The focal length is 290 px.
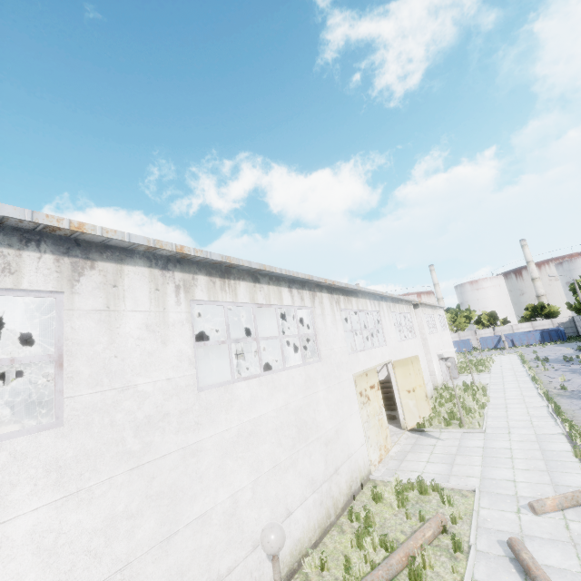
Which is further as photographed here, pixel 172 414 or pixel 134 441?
pixel 172 414

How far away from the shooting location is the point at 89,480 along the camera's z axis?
4.46 meters

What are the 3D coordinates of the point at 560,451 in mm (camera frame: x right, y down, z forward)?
(10633, 6344, 11438)

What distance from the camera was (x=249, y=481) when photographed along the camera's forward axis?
270 inches

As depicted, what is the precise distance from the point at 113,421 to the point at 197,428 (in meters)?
1.74

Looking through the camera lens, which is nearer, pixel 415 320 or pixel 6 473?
pixel 6 473

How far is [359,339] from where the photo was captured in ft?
91.9

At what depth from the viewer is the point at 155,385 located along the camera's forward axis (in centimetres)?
563

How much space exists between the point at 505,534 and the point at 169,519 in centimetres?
841

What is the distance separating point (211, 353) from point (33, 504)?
23323mm

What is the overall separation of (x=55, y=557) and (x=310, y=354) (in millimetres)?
27712

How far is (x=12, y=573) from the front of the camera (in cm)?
362

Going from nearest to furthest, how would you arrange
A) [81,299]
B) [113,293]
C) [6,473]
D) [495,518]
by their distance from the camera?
[6,473], [81,299], [113,293], [495,518]

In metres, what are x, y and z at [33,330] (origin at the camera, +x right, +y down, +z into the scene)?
(-8.54, 1.34, 9.64)

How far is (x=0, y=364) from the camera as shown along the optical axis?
4.03 meters

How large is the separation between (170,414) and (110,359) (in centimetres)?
159

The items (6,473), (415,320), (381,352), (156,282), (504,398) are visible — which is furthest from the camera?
(415,320)

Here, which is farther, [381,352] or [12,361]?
[381,352]

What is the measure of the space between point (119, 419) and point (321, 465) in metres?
6.75

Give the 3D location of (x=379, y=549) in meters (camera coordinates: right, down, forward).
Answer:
(2.36, 6.90, 7.73)

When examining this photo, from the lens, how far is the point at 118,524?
4621 mm

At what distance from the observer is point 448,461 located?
1209cm

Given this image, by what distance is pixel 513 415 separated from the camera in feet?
53.9
